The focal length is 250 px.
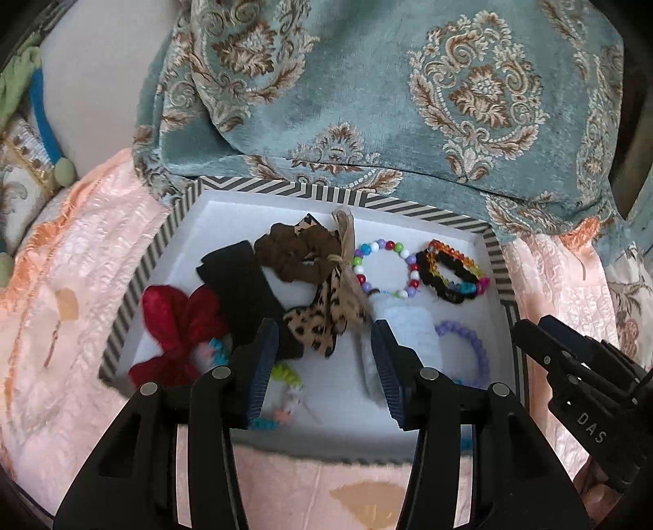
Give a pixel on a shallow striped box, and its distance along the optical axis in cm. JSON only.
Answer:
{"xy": [286, 192], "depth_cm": 24.6}

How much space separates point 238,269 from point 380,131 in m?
0.22

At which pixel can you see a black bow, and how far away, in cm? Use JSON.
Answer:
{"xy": [241, 285], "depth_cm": 17.5}

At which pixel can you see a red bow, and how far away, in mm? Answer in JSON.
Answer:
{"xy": [176, 326], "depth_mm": 153}

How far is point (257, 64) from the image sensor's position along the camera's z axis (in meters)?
0.23

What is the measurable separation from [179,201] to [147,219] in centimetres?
8.7

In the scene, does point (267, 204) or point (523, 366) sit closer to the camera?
point (523, 366)

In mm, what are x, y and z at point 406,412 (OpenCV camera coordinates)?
(26, 45, 65)

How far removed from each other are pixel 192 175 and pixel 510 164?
42.5 centimetres

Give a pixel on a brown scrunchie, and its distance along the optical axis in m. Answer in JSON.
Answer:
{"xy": [298, 257], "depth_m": 0.202}

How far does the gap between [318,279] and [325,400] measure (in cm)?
9.1

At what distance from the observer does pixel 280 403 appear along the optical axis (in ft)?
0.51

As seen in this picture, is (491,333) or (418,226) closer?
(491,333)

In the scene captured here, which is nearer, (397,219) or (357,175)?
(397,219)

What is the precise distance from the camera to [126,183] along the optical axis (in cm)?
27.6

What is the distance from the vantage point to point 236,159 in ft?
0.94

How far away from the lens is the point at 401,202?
0.776 feet

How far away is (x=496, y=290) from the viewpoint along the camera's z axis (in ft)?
0.68

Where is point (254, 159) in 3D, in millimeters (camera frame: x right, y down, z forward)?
(-86, -135, 287)

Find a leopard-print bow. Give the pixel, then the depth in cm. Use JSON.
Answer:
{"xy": [323, 322], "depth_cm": 16.7}

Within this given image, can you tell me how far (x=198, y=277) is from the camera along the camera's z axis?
20.8 cm

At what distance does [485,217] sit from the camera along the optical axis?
27.8 centimetres
